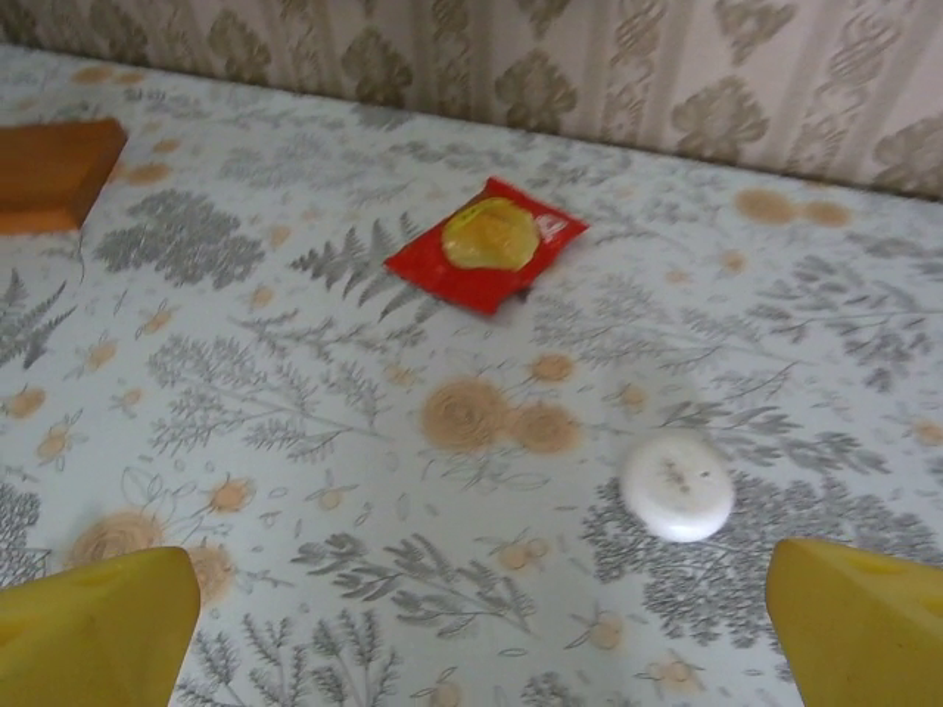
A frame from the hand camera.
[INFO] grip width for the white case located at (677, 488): 1.9 inches
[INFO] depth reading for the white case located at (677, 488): 9.8 inches
